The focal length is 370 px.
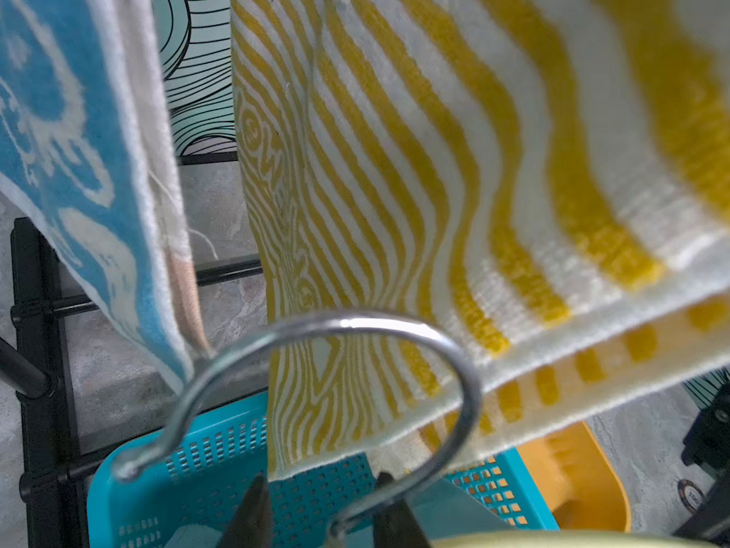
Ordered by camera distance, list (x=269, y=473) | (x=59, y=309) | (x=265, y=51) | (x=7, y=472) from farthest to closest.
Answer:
(x=59, y=309) → (x=7, y=472) → (x=265, y=51) → (x=269, y=473)

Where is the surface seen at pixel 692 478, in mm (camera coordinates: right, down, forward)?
(451, 267, 569)

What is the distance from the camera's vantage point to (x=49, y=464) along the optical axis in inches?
11.15

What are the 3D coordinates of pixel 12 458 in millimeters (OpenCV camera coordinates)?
(-326, 160, 301)

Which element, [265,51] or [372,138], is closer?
[372,138]

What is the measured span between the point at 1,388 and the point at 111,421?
10.9 centimetres

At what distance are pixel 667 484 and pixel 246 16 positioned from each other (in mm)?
710

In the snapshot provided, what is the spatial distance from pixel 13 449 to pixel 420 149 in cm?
44.0

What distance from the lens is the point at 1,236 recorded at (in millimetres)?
385

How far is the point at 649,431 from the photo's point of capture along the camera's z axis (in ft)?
1.913

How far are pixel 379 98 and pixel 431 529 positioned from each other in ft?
0.609

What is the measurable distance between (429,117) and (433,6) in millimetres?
21

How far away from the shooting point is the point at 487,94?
78mm

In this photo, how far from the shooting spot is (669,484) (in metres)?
0.550

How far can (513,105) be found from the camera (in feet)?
0.240

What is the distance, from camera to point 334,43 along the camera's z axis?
0.115 m

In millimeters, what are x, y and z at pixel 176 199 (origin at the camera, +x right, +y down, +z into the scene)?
(-38, -14, 71)

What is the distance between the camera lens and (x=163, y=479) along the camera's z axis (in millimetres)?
307

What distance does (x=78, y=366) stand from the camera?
13.97 inches

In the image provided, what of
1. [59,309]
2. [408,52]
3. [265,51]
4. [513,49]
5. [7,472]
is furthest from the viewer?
[59,309]

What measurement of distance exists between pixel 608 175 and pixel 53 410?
0.423m

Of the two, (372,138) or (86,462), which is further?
(86,462)

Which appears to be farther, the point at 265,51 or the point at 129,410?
the point at 129,410
